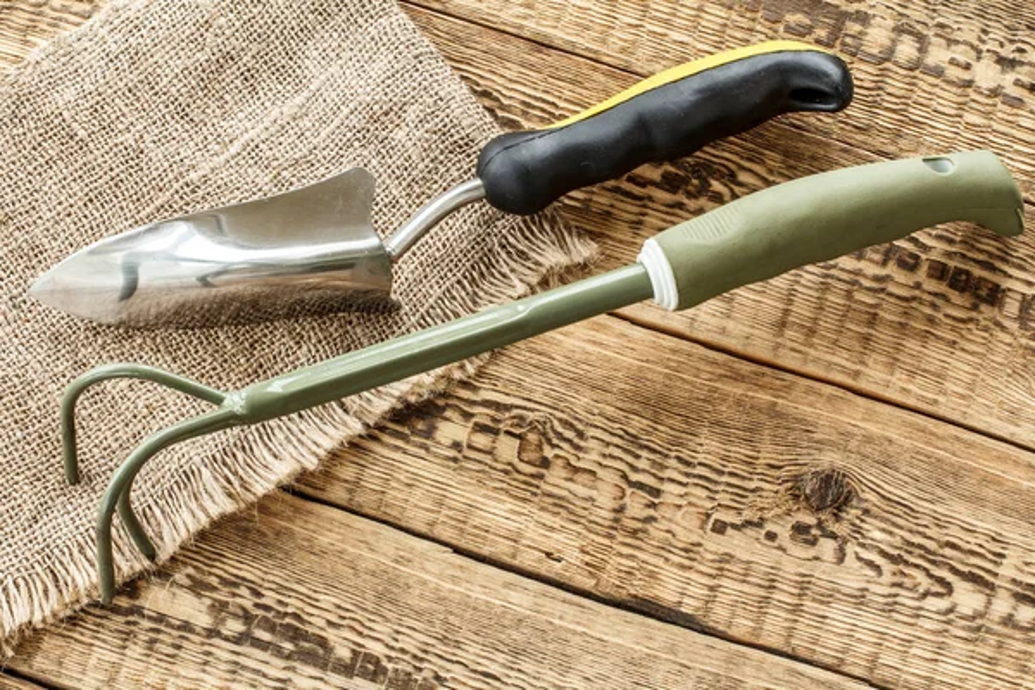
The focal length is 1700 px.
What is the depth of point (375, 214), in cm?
61.7
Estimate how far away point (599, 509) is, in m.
0.620
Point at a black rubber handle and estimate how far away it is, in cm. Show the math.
Location: (663, 121)
Edges: (483, 183), (839, 59)
Size in pixels = √((839 − 483)² + (183 − 59)²) = 377 px
True size ≈ 13.2 cm
Depth = focal length × true size ÷ size in pixels = 1700 × 13.2 ÷ 377 = 59.5 cm
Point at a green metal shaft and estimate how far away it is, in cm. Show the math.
Location: (352, 383)
Edges: (73, 466), (637, 264)
Size in pixels = √((637 − 73)² + (466 − 264)²) = 599 px
True size ≈ 19.7 cm
Depth = focal length × true size ÷ size in pixels = 1700 × 19.7 ÷ 599 = 55.9 cm
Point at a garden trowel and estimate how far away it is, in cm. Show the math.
Location: (342, 235)
Edges: (38, 297), (846, 69)
Size in pixels = √((846 − 38)² + (297 − 69)²) = 840 px
True size ≈ 29.3 cm
Depth = focal length × true size ÷ size in pixels = 1700 × 29.3 ÷ 840 = 59.3 cm
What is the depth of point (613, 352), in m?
0.625
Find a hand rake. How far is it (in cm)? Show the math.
Location: (656, 276)
Edges: (69, 470), (1001, 166)
Size in pixels = √((1001 − 69)² + (470 − 166)²) = 980 px
True size ≈ 33.1 cm
Depth = focal length × true size ÷ size in pixels = 1700 × 33.1 ÷ 980 = 57.4 cm
